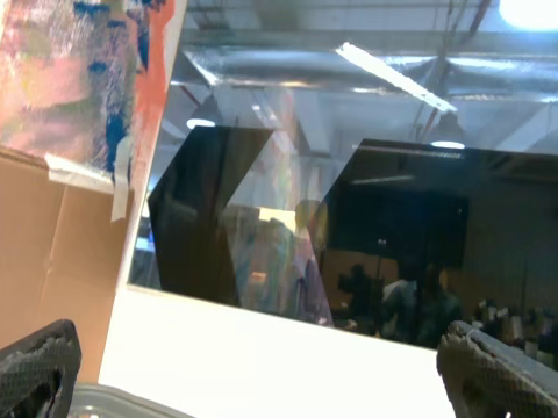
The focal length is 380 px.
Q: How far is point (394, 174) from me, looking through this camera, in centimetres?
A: 82.3
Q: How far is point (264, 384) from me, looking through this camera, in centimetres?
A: 76.3
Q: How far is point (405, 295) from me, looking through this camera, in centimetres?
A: 78.5
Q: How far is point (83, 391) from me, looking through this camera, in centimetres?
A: 52.4
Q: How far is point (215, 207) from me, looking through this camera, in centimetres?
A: 89.3
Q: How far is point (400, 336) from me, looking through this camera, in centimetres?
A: 77.4
